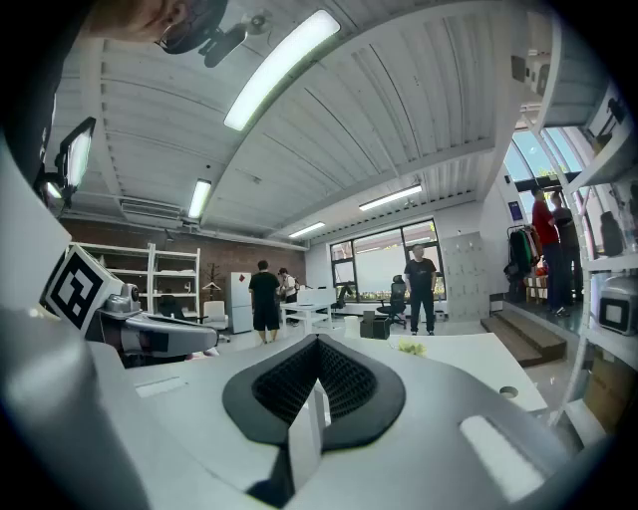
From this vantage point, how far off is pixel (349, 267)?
About 5.05 m from the camera.
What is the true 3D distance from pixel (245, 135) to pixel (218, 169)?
I'd say 0.89 m.
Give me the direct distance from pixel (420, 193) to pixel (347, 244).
Best guess: 2.79 m.
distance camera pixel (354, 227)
That's 4.59 m.
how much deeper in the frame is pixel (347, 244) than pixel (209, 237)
1.71 m farther.
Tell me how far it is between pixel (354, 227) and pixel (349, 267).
The distance is about 1.35 m.
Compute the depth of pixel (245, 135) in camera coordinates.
Pixel (245, 135) sits about 1.27 m away.
